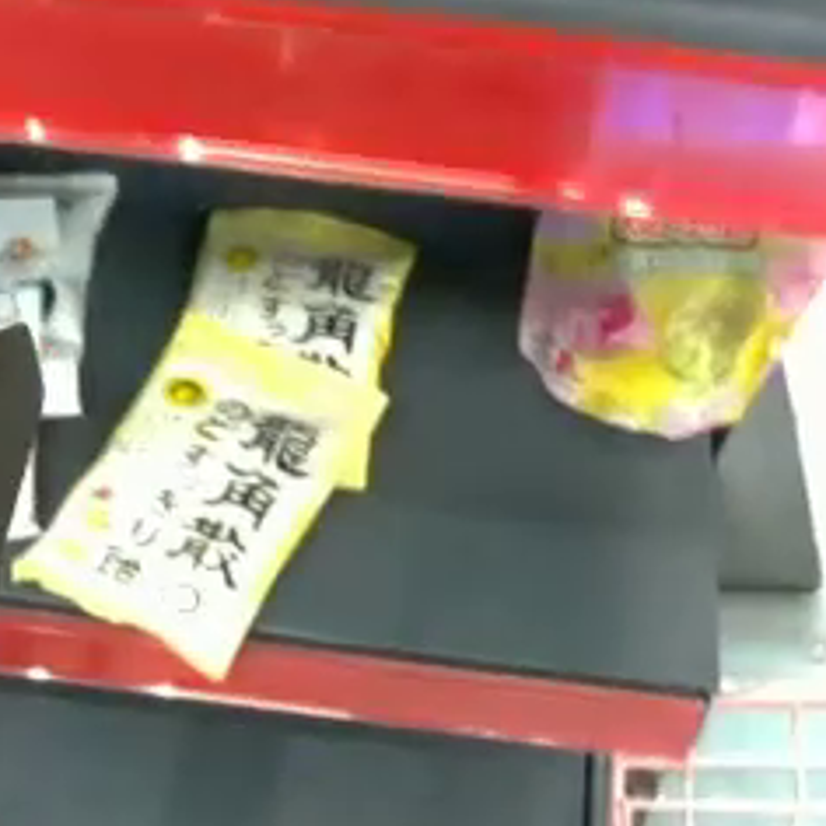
> Distance of the yellow bag at pixel 250,442 relative to the pink bag at pixel 673,320? [inches] A rough figure will do.
10 inches
> Give me the range from the camera to the yellow bag at pixel 250,442. [inches] A rough figure will do.
26 inches
> What's your best estimate of how long the yellow bag at pixel 250,442 is? [inches] A rough figure will do.
7 inches
> Estimate depth: the pink bag at pixel 673,320. [inches] A rough figure will do.
24 inches
